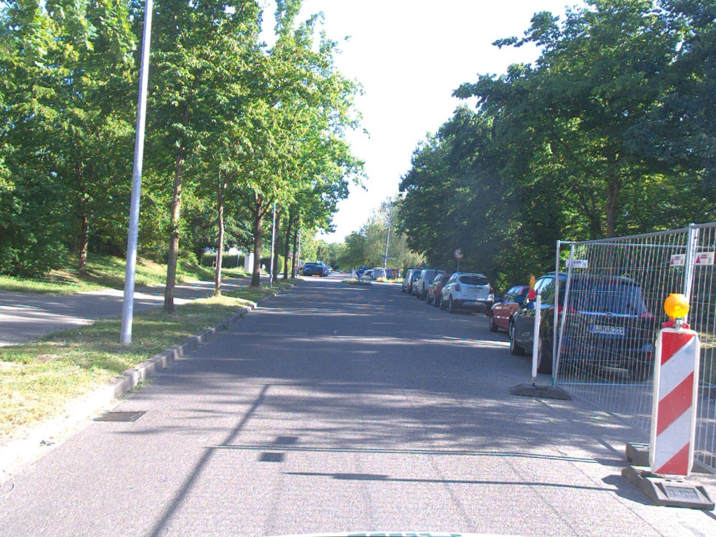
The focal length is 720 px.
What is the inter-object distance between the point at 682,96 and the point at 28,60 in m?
15.5

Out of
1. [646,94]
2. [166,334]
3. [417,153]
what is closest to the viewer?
[166,334]

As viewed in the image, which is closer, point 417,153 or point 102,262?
point 102,262

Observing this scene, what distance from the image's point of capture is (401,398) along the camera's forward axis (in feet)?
28.9

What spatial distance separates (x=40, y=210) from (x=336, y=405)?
2285 centimetres

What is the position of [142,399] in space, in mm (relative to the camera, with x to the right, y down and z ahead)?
(-2496, 1446, 8398)

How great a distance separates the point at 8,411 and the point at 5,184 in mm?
22130

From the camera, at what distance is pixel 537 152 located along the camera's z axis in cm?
2848

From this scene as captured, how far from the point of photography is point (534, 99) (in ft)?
61.4

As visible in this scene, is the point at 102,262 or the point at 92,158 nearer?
the point at 92,158

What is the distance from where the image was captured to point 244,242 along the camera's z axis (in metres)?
63.2

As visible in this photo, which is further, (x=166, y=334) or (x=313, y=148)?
(x=313, y=148)

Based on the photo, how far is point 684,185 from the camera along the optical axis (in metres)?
23.9

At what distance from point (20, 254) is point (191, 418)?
23.3 metres

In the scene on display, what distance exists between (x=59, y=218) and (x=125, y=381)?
2125 centimetres

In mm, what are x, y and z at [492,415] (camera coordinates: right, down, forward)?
(1460, 1523, 7846)

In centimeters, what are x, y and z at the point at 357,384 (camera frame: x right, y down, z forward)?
(0, 150, 985)

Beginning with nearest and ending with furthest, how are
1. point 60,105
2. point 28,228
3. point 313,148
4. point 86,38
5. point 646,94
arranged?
point 86,38 < point 646,94 < point 28,228 < point 60,105 < point 313,148

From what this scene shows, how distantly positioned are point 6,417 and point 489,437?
4370 millimetres

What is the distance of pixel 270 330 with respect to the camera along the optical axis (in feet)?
57.6

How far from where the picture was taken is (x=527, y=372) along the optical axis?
1169 cm

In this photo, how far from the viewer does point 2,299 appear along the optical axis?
1962 cm

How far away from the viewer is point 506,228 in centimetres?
3245
